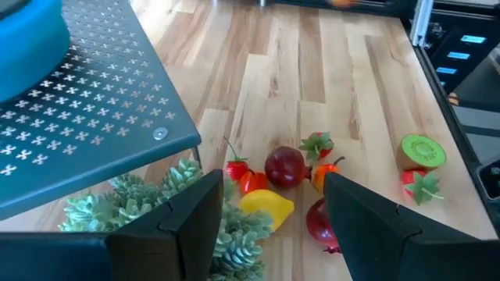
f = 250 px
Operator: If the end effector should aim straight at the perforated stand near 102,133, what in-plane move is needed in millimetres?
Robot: 110 mm to the left and 4 mm up
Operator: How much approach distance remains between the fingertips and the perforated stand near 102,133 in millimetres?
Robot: ~63 mm
